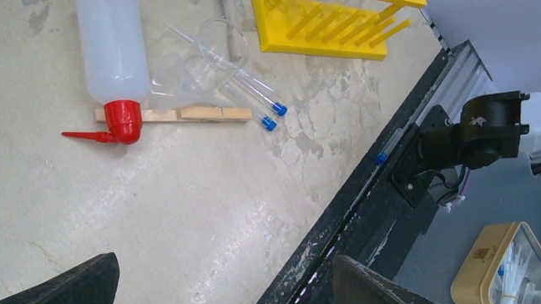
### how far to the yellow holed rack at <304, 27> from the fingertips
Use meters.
0.446 m

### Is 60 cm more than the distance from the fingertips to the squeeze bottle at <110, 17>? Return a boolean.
true

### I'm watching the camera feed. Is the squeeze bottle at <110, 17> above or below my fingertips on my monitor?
above

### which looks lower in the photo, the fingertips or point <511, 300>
point <511, 300>

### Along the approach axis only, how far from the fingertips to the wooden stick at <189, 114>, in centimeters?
25.5 cm

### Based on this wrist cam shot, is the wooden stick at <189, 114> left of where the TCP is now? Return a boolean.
true

